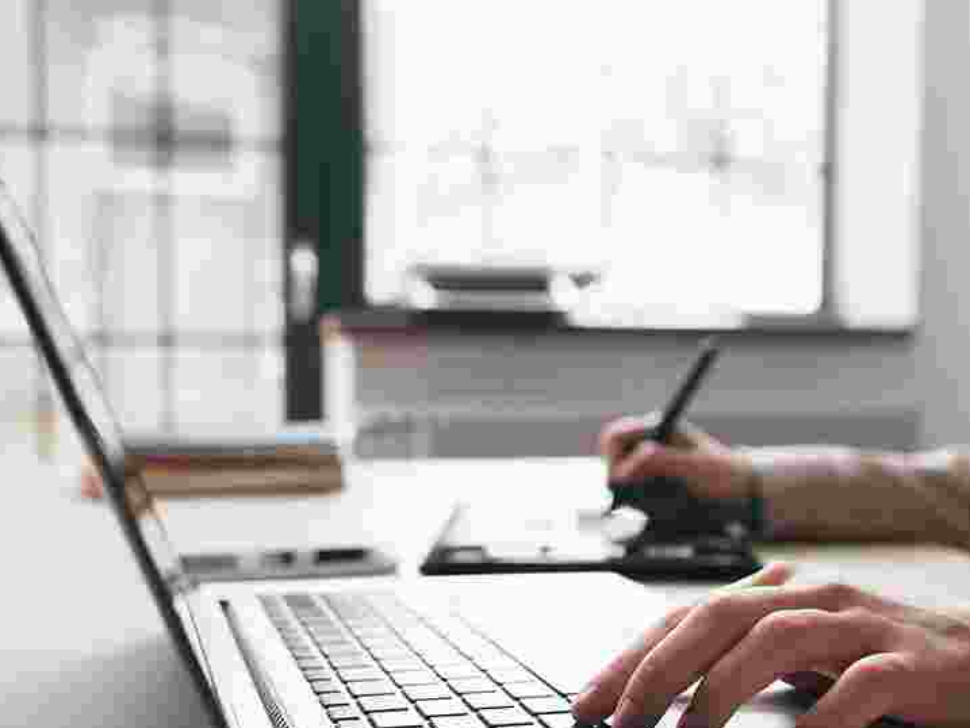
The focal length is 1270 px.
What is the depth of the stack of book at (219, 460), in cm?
133.7
